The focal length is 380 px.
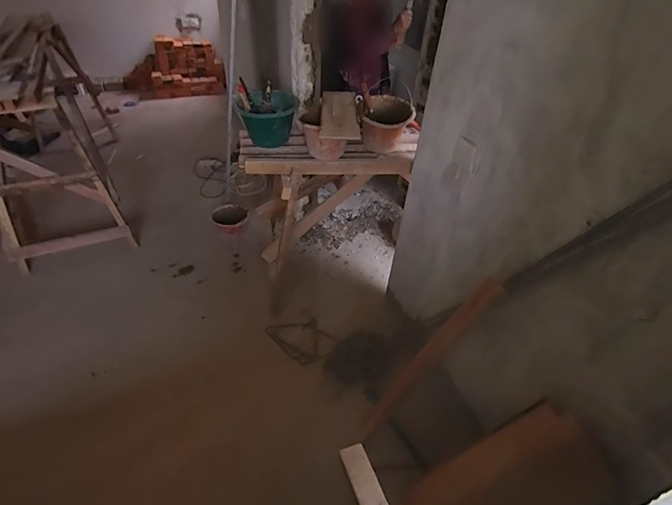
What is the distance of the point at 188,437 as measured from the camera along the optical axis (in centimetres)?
191.5

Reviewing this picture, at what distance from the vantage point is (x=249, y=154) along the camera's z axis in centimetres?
167.5

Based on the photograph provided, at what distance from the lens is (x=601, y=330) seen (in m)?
0.977

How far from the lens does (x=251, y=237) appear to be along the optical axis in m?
2.487

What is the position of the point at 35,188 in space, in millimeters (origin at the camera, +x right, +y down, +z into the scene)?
(-1691, -360, 2099)

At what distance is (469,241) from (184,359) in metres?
1.706

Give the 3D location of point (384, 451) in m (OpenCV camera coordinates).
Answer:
(0.186, 0.776, 1.502)

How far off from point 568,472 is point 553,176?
79.5 centimetres

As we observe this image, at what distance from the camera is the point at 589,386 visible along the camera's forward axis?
104.1cm

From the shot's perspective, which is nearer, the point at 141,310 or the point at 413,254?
the point at 413,254

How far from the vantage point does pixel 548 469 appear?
3.613ft

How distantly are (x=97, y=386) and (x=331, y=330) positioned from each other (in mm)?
1308

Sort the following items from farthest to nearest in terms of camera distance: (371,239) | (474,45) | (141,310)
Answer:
(371,239) → (141,310) → (474,45)

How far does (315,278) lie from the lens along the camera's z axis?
2358mm

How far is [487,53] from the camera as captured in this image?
3.701 ft

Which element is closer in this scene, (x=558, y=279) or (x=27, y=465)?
(x=558, y=279)

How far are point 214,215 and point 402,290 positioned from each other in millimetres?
1439

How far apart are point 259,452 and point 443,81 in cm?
176.4

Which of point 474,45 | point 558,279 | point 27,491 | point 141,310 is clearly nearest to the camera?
point 558,279

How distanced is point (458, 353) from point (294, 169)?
0.983 m

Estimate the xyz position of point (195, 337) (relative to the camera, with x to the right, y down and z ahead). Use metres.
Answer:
(-0.836, 0.503, 2.246)

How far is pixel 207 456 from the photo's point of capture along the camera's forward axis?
1.849 metres

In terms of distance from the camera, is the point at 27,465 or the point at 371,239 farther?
the point at 371,239
